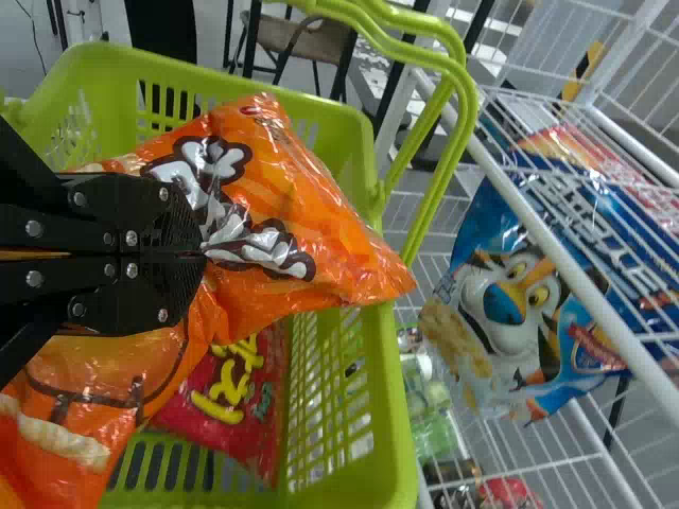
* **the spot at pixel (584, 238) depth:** 41.0 cm.
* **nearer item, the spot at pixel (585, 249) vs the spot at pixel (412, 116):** The spot at pixel (585, 249).
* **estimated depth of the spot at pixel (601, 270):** 39.1 cm.
